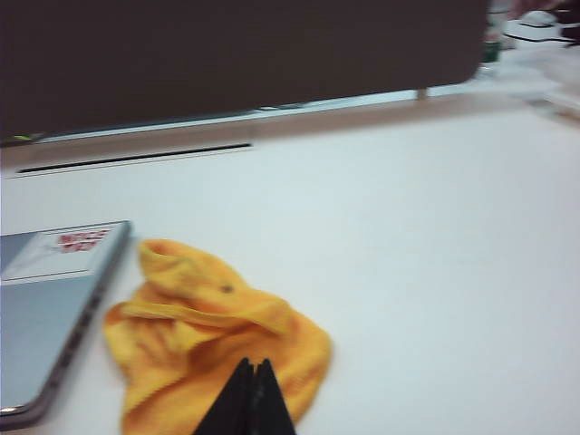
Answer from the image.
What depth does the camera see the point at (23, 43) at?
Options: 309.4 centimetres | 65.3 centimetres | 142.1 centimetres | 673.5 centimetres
65.3 centimetres
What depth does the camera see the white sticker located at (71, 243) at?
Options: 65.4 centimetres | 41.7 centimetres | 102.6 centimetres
41.7 centimetres
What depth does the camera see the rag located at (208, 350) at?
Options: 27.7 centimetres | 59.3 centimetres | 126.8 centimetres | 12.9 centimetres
27.7 centimetres
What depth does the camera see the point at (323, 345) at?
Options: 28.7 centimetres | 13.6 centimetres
28.7 centimetres
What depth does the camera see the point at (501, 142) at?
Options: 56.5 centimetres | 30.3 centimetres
56.5 centimetres
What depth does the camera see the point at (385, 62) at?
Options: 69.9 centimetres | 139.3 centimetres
69.9 centimetres
